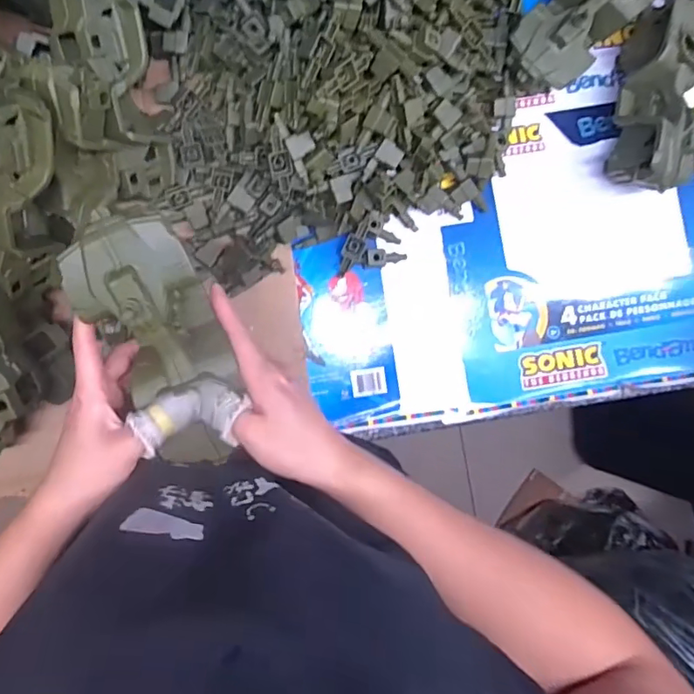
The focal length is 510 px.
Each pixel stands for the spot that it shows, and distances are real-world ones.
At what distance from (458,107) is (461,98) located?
0.011 meters

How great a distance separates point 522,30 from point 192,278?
1.332ft

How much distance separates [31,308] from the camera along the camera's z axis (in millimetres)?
420

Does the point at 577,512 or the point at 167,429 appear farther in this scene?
the point at 577,512

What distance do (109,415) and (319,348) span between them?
254 millimetres

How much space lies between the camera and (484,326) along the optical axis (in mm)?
559

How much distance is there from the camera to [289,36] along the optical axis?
0.432m

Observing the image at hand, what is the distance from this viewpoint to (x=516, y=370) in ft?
1.858

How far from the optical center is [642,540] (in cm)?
117.7

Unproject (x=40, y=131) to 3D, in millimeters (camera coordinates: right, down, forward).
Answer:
(-228, -160, 341)

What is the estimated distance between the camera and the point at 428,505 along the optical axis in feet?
1.084

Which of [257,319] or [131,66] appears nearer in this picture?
[131,66]

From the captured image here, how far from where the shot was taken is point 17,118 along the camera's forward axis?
32.7cm

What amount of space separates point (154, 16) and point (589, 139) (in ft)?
1.506

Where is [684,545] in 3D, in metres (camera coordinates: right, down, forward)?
(0.765, 0.444, 1.350)

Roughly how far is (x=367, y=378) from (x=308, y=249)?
0.148 meters

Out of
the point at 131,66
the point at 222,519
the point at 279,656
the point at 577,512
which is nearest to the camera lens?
the point at 279,656

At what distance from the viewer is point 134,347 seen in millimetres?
360

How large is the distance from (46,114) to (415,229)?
351 millimetres

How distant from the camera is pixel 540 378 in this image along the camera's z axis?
0.570 metres

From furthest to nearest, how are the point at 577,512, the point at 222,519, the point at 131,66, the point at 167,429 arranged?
1. the point at 577,512
2. the point at 131,66
3. the point at 167,429
4. the point at 222,519

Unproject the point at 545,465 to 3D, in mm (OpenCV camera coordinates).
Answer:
(470, 277, 1357)

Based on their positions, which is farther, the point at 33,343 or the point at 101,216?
the point at 33,343
